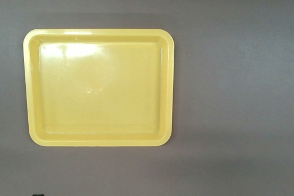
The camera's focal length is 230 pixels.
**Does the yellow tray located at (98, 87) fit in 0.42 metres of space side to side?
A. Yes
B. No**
A

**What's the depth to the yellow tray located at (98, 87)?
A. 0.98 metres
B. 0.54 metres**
B

